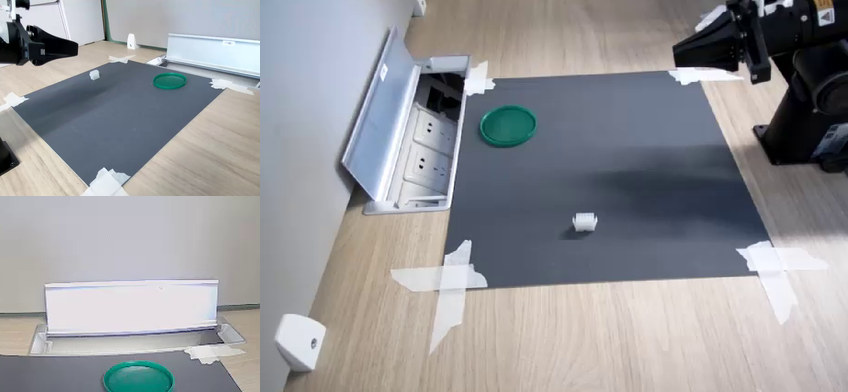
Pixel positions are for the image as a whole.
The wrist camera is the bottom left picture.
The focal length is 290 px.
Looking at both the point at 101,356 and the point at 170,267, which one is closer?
the point at 101,356

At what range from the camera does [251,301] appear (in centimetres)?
55.2

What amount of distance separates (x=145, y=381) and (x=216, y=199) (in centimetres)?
34.2

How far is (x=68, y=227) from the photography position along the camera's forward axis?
45.5 cm

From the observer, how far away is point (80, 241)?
46.6cm

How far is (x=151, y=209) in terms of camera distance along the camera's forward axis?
0.462m

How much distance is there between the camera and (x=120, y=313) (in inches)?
19.59

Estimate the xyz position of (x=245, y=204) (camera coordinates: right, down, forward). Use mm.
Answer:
(225, -175, 475)

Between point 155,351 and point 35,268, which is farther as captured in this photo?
point 35,268

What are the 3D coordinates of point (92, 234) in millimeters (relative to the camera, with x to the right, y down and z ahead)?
(-63, -101, 466)

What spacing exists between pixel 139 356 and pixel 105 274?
165mm

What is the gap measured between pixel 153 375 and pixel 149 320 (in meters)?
0.166

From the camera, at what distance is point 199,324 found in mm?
518

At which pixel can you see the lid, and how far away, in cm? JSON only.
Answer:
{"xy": [137, 381], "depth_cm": 33.8}

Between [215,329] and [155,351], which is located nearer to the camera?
[155,351]

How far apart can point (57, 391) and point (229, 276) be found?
38.6 cm

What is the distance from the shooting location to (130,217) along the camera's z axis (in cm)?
46.3

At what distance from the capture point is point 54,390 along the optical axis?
0.313 metres
